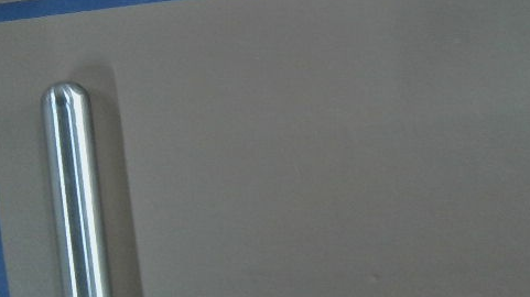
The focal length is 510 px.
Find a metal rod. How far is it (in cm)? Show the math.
Location: (64, 103)
Endpoints: (57, 224), (101, 219)
Size in pixels = √((101 - 57)² + (224 - 219)²) = 44 px
Real size ≈ 2.2 cm
Distance from the camera = focal length × real size / size in pixels = 510 × 2.2 / 44 = 25.5 cm
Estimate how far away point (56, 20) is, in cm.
27.6
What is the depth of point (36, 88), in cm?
27.9
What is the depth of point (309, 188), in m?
0.27
